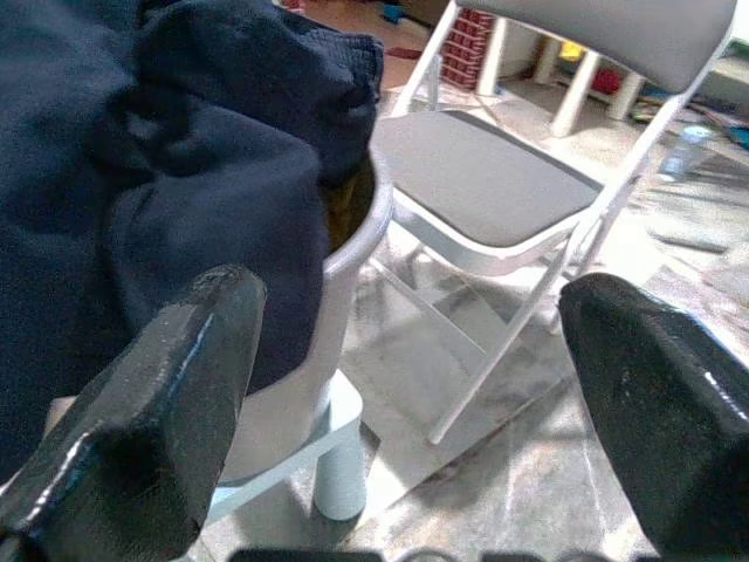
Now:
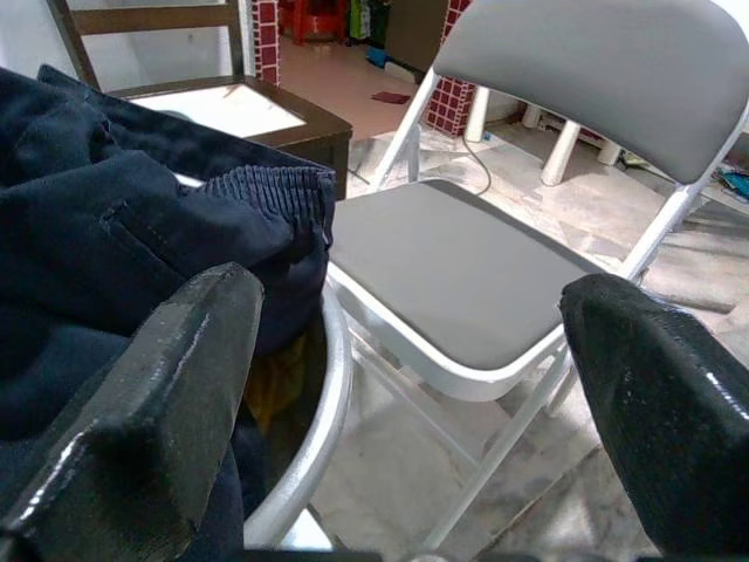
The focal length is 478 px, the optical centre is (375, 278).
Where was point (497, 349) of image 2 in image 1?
[508, 233]
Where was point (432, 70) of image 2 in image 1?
[452, 4]
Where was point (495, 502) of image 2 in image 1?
[499, 399]
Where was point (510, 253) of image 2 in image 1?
[520, 167]
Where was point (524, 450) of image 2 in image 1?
[527, 359]
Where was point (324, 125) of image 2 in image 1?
hidden
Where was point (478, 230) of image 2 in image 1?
[491, 149]
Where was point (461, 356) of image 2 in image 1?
[478, 236]
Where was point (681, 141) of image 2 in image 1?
[675, 55]
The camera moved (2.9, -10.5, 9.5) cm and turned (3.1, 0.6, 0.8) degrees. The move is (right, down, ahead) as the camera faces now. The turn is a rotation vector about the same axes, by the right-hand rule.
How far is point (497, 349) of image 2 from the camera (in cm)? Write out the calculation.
Match in image 1: (508, 233)
Lens distortion: small
With the camera's turn undone = (508, 233) rotated by (-3.1, -0.6, -0.8) degrees = (502, 257)
Parallax in y = 257 - 349 = -92 px
Pixels from centre = 257 - 278 = -21 px
Depth = (focal length × move down - pixels from centre × move ahead) / parallax = (478 × (-10.5) - (-21) × 9.5) / (-92) = (-5019 - (-199.5)) / (-92) = -4819.5 / (-92) = 52.4 cm
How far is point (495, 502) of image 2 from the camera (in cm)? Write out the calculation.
Match in image 1: (499, 399)
Lens distortion: small
With the camera's turn undone = (499, 399) rotated by (-3.1, -0.6, -0.8) degrees = (497, 425)
Parallax in y = 425 - 502 = -77 px
Pixels from centre = 425 - 278 = 147 px
Depth = (focal length × move down - pixels from centre × move ahead) / parallax = (478 × (-10.5) - 147 × 9.5) / (-77) = (-5019 - 1396.5) / (-77) = -6415.5 / (-77) = 83.3 cm
